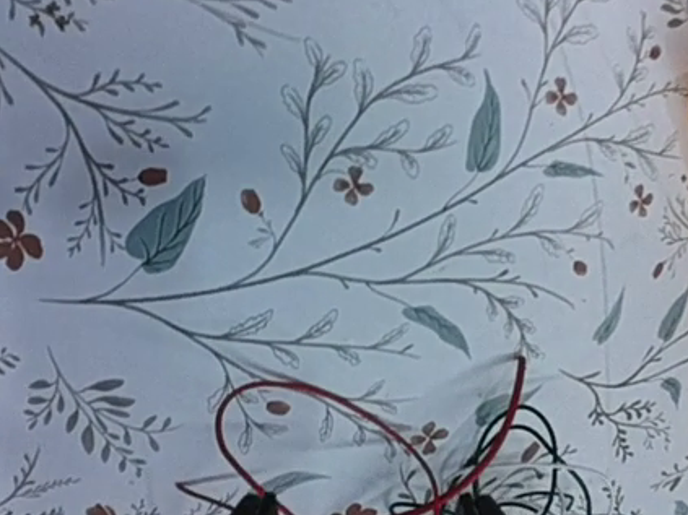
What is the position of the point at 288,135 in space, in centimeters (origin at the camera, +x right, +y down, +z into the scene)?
(-1.7, -3.7, 16.7)

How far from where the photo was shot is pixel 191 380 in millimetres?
176

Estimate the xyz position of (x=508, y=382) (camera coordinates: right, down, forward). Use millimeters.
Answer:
(66, 51, 213)

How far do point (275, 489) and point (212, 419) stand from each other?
0.128ft

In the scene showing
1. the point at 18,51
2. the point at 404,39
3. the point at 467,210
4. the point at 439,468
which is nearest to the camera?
the point at 18,51

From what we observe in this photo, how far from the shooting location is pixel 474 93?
0.591 feet

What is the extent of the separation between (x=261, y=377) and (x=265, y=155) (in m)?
0.074

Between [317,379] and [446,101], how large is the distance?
4.10 inches

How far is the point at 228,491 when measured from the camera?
18.9 centimetres

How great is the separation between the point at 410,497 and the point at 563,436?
0.076 m

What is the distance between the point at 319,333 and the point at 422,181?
2.42 inches

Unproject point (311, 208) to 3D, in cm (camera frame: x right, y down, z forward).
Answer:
(-1.0, -1.5, 17.4)

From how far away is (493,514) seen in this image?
82 mm

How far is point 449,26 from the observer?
0.172 metres

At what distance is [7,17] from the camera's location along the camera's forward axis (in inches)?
5.27

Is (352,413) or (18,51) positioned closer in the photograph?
(18,51)

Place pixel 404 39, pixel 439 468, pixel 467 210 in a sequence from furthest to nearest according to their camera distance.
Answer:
pixel 439 468 > pixel 467 210 > pixel 404 39

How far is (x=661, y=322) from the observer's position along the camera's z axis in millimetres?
233

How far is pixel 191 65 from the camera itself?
0.153 meters

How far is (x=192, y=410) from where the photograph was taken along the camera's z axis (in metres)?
0.178

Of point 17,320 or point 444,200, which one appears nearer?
point 17,320

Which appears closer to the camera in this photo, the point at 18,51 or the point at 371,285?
the point at 18,51
